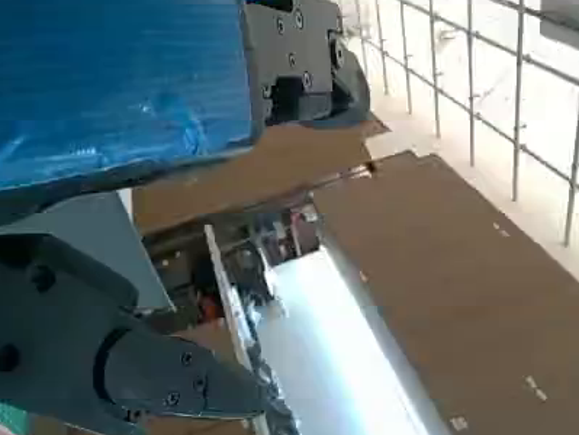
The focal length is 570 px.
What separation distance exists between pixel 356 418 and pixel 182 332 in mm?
948

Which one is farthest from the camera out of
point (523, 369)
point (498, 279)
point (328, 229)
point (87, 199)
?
point (328, 229)

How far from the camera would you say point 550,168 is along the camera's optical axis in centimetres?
344.5

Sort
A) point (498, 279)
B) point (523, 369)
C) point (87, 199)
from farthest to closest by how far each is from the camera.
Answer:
point (498, 279), point (523, 369), point (87, 199)

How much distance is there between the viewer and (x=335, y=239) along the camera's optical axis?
10.427 feet

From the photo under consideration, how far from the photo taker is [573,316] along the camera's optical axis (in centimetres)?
244.1

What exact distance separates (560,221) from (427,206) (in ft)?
2.795

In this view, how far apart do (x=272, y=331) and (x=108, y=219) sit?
216.9 centimetres

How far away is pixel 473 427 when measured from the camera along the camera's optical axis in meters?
2.092

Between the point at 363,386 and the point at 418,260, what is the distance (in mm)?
699

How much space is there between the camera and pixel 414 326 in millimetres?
2557

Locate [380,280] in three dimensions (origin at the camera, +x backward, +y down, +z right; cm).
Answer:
(-285.2, 31.9, 45.4)

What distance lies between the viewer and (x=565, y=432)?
6.598 feet

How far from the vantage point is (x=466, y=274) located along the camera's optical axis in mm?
2771

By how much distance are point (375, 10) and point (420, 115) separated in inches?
36.51

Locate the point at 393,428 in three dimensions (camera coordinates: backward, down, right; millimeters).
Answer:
(-2500, 947, 468)

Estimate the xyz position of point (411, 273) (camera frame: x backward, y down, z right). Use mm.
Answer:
(-2853, 282, 605)

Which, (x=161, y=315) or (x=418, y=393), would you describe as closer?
(x=418, y=393)

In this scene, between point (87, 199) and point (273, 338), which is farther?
point (273, 338)

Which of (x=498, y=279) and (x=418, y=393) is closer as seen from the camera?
(x=418, y=393)

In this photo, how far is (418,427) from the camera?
2.325m

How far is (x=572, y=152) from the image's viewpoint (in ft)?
10.744

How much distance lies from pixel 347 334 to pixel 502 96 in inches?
73.89
